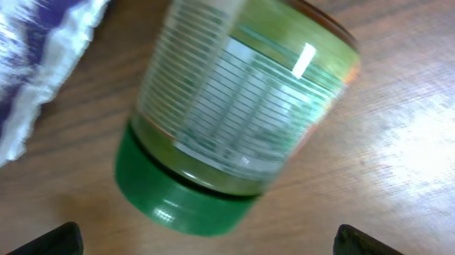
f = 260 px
| sideways move to the bottle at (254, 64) | 0.5 in to the right |
| Cam view up-or-down from the gripper's centerline for the bottle | Up |
